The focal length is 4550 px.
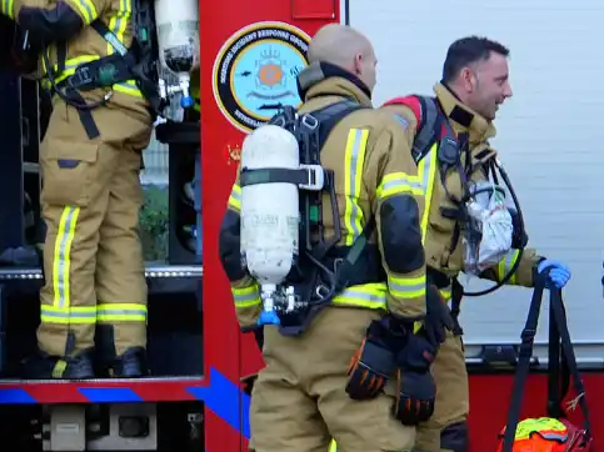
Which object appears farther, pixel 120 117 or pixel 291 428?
pixel 120 117

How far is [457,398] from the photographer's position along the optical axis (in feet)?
49.9

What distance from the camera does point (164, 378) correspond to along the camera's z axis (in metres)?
16.3

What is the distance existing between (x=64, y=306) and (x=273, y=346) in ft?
10.9

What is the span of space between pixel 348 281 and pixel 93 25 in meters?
3.90

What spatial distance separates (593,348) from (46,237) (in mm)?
2076

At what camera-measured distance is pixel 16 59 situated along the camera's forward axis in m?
17.1

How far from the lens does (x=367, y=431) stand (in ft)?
42.6

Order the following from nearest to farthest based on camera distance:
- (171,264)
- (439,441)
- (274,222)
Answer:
(274,222)
(439,441)
(171,264)

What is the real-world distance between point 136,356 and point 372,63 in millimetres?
3024

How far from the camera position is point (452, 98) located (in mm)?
15347

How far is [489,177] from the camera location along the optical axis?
1551cm

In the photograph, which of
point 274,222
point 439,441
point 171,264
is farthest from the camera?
point 171,264

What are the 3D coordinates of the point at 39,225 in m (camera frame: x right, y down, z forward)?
(-1.05, 0.00, 18.08)

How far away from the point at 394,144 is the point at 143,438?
3.79m

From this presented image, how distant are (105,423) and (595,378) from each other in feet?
6.03

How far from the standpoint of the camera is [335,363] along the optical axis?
514 inches

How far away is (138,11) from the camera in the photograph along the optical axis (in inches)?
671

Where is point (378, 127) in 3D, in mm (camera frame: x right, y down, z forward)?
(220, -284, 13146)

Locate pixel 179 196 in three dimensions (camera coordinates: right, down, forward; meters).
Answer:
(-0.49, -0.12, 18.26)

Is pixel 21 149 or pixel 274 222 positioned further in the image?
pixel 21 149

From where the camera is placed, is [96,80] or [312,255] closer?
[312,255]

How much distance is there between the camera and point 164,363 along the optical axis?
17431mm
